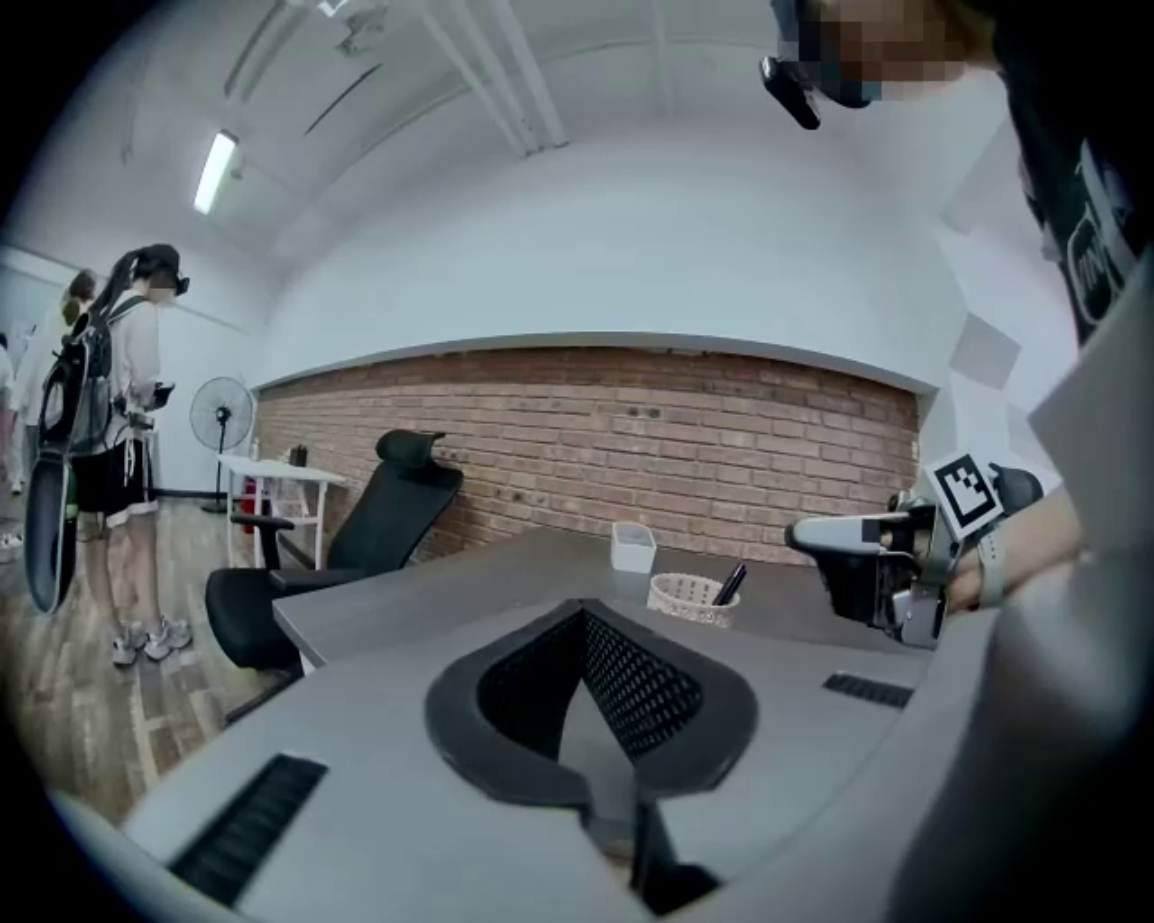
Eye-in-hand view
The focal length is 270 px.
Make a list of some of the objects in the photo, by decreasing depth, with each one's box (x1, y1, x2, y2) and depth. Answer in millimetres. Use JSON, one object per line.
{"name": "white plastic container", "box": [611, 523, 656, 573], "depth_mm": 583}
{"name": "white woven basket", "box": [647, 573, 741, 627], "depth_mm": 281}

